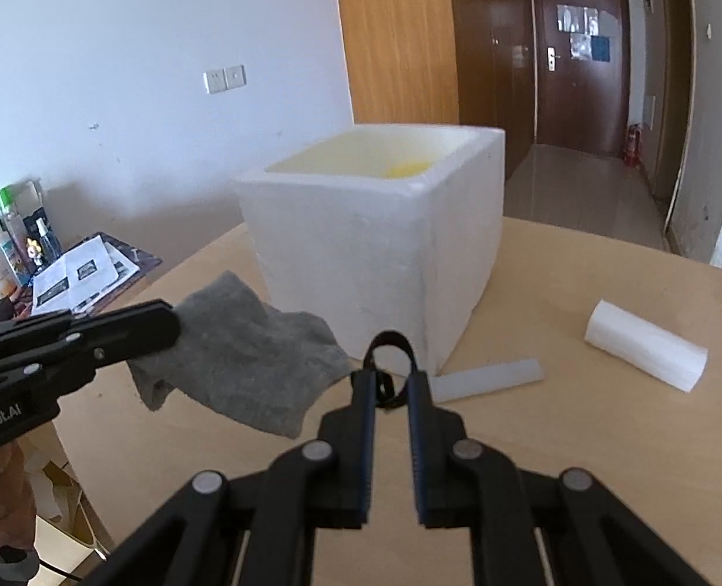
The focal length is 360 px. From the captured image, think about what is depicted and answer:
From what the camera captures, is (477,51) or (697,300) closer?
(697,300)

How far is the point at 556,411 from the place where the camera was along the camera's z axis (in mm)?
231

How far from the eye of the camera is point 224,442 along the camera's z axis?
0.255 metres

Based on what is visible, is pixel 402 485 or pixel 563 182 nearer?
pixel 402 485

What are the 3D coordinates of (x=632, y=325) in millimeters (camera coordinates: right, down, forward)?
(221, 28, 233)

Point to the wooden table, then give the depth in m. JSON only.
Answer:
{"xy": [625, 447], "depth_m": 0.190}

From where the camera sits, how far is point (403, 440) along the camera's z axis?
9.42 inches

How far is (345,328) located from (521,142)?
3.160m

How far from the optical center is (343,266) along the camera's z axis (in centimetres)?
24.5

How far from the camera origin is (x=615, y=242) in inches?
15.59

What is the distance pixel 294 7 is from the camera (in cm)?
118.1

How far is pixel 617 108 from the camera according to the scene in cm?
262.3

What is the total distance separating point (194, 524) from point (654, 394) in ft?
1.043

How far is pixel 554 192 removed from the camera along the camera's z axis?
2323mm

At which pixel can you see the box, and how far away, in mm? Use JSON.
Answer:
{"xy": [378, 253], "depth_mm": 219}

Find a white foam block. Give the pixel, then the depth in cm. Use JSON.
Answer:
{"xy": [645, 353], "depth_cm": 22.2}

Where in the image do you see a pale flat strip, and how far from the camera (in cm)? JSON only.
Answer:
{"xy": [490, 376], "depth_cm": 26.3}

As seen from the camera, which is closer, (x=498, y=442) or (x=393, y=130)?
(x=498, y=442)

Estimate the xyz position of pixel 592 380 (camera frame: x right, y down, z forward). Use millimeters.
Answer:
(187, 73, 244)

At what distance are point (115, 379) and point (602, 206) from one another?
2.707 meters

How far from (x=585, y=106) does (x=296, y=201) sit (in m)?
3.961
